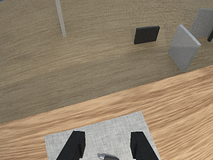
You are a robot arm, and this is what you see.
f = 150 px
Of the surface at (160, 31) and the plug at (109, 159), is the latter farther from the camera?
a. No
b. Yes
a. No
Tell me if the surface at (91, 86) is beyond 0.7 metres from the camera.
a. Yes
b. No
a. Yes
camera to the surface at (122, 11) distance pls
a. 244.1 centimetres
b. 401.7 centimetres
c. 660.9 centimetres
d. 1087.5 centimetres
a. 244.1 centimetres
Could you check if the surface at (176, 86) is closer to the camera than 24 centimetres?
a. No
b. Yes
a. No
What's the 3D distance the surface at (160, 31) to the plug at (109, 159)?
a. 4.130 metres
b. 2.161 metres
b. 2.161 metres
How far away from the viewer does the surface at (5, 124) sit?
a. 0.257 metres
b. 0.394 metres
b. 0.394 metres
